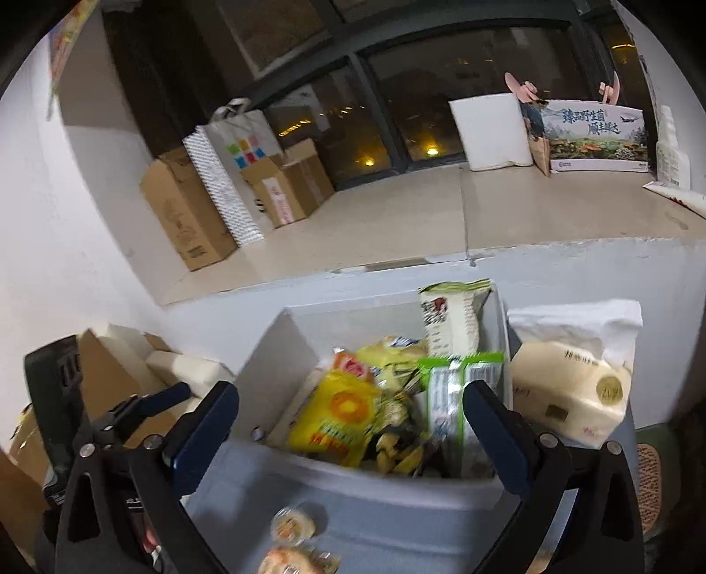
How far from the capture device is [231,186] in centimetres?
66.1

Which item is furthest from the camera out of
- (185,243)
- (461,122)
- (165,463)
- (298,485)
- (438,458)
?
(185,243)

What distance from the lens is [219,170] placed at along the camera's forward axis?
0.634 metres

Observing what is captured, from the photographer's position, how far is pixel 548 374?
191 mm

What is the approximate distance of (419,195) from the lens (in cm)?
53.4

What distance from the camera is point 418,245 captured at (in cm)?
36.1

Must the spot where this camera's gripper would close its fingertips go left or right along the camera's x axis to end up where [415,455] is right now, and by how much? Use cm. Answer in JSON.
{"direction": "right", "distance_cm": 5.6}

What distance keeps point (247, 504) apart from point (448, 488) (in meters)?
0.283

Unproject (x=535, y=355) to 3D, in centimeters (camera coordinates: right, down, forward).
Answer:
(17.6, 4.7, 20.9)

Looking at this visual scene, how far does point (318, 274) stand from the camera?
0.413 m

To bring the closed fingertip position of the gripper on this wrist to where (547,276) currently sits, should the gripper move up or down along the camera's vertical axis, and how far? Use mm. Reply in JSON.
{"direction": "up", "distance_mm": 72}

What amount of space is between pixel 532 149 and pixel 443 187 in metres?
0.239

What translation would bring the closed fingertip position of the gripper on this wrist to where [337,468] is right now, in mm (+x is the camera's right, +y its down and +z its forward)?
(-9, 79, 39)

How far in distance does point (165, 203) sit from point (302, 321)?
0.675 metres

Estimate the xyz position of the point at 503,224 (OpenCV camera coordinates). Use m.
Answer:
(0.214, -0.111, 0.319)

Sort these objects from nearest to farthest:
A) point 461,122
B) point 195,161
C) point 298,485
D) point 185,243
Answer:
1. point 298,485
2. point 461,122
3. point 195,161
4. point 185,243

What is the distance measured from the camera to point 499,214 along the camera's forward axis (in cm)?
34.4

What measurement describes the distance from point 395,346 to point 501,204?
0.958ft

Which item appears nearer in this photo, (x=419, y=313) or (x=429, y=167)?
(x=419, y=313)

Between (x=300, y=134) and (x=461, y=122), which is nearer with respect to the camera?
(x=461, y=122)

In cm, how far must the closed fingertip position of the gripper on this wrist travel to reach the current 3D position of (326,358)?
31.1

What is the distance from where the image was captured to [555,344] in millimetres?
196

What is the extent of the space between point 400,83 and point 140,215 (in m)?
0.929

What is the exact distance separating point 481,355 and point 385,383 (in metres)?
0.123

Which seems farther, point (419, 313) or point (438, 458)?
point (419, 313)

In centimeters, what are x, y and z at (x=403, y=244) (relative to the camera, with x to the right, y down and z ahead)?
(8.0, -8.8, 38.2)

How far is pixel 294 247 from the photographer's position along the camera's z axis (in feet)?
1.853
